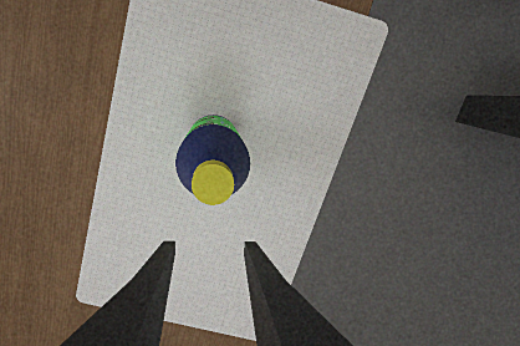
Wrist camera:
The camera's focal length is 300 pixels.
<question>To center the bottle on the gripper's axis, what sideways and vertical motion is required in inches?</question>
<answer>0 in right, 1 in up</answer>
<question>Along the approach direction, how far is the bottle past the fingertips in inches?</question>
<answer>approx. 5 in</answer>
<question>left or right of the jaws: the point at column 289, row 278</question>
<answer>right</answer>
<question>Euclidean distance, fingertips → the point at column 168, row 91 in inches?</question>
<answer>approx. 12 in</answer>
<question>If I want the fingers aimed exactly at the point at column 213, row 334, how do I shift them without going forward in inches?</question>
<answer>0 in right, 12 in down</answer>
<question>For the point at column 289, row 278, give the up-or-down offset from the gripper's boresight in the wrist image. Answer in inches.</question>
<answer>8 in down</answer>
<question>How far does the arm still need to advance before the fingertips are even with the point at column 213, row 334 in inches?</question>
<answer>approx. 11 in</answer>
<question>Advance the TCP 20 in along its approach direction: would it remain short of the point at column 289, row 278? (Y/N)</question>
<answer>N</answer>
